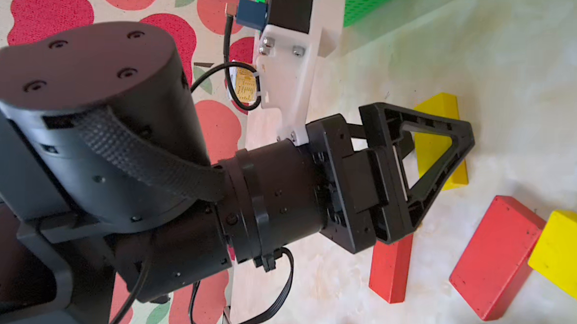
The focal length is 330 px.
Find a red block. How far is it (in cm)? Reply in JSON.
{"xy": [492, 270], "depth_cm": 18.4}
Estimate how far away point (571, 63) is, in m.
0.170
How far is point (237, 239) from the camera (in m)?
0.153
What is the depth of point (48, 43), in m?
0.117
